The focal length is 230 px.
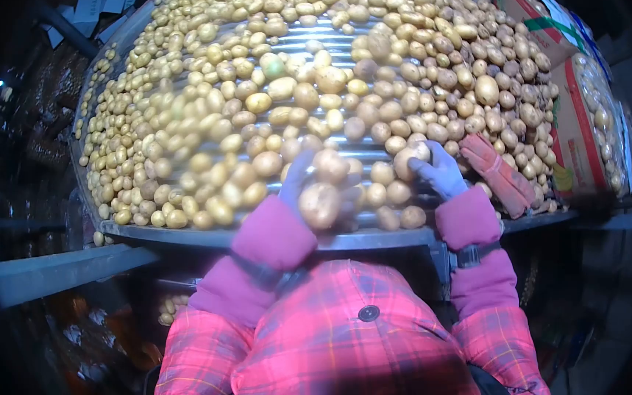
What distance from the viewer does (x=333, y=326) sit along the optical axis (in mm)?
177

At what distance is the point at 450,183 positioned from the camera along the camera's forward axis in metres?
0.300

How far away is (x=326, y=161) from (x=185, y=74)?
1.575 feet

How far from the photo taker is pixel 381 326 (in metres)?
0.163

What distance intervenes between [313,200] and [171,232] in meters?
0.316

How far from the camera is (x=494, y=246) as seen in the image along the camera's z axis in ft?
0.820

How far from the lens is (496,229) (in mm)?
256

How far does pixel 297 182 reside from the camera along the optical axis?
0.304m

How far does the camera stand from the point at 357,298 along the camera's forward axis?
20.3 cm

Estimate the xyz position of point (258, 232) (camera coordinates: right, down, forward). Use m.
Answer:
(-0.073, 0.044, 0.279)

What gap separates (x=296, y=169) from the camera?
0.305 m

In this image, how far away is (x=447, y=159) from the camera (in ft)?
1.043

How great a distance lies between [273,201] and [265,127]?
18.8 cm

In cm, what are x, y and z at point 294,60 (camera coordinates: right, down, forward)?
(-4.9, -29.1, 41.9)

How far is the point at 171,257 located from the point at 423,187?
27.04 inches

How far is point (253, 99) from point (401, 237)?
0.382m

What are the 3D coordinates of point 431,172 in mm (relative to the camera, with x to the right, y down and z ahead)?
(175, -37, 311)
